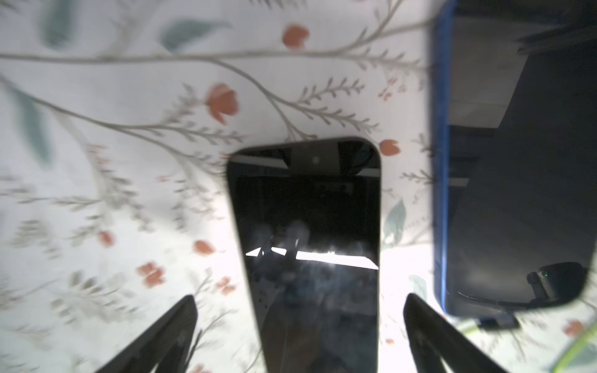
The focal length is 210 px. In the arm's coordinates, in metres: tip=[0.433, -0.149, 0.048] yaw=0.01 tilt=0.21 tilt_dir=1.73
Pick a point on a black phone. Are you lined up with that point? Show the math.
Black phone: pixel (307, 241)
Going straight down, the gripper lands at: (299, 270)
Offset right in the picture ≈ 0.004 m
Offset up in the picture ≈ 0.017 m
Picture right, in the arm's axes = (cos(yaw), sin(yaw)) = (cos(0.01), sin(0.01)) = (1.000, 0.010)
Picture up, in the arm's axes = (-sin(yaw), cos(yaw)) = (-0.010, 1.000)
Move = offset right × picture right + offset up × picture up = 0.004 × (1.000, 0.010) + 0.017 × (-0.010, 1.000) = (0.004, 0.017) m
Target = tip + move = (0.433, -0.149) + (0.004, 0.017) = (0.437, -0.132) m
Distance to move = √(0.004² + 0.017²) = 0.017 m
Lined up (within 0.02 m)? 0.017 < 0.02, so yes
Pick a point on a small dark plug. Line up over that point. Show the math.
Small dark plug: pixel (494, 322)
Going straight down, the gripper lands at: (299, 270)
Offset right in the picture ≈ 0.111 m
Offset up in the picture ≈ -0.027 m
Picture right, in the arm's axes = (cos(yaw), sin(yaw)) = (cos(0.01), sin(0.01)) = (1.000, 0.010)
Picture up, in the arm's axes = (-sin(yaw), cos(yaw)) = (-0.010, 1.000)
Move = offset right × picture right + offset up × picture up = 0.111 × (1.000, 0.010) + (-0.027) × (-0.010, 1.000) = (0.111, -0.026) m
Target = tip + move = (0.433, -0.149) + (0.111, -0.026) = (0.544, -0.175) m
Distance to move = √(0.111² + (-0.026)²) = 0.114 m
Already lined up (within 0.02 m)? 0.114 ≥ 0.02, so no
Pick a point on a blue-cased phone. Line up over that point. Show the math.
Blue-cased phone: pixel (517, 193)
Going straight down, the gripper lands at: (299, 270)
Offset right in the picture ≈ 0.098 m
Offset up in the picture ≈ 0.046 m
Picture right, in the arm's axes = (cos(yaw), sin(yaw)) = (cos(0.01), sin(0.01)) = (1.000, 0.010)
Picture up, in the arm's axes = (-sin(yaw), cos(yaw)) = (-0.010, 1.000)
Move = offset right × picture right + offset up × picture up = 0.098 × (1.000, 0.010) + 0.046 × (-0.010, 1.000) = (0.098, 0.047) m
Target = tip + move = (0.433, -0.149) + (0.098, 0.047) = (0.531, -0.102) m
Distance to move = √(0.098² + 0.047²) = 0.109 m
Already lined up (within 0.02 m)? 0.109 ≥ 0.02, so no
